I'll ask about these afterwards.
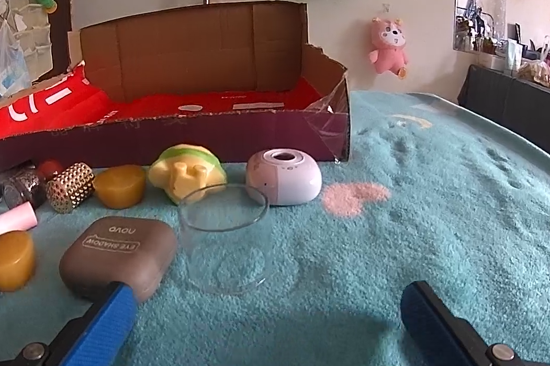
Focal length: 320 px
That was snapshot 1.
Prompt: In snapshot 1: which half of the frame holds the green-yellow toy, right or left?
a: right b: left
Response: b

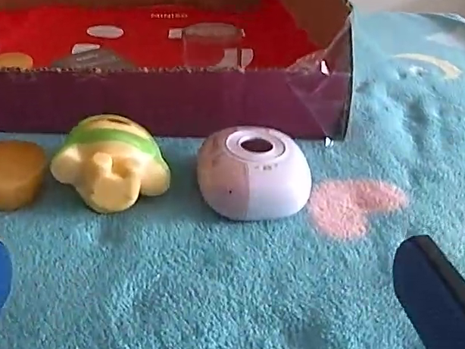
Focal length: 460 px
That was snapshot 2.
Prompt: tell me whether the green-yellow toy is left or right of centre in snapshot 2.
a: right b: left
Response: b

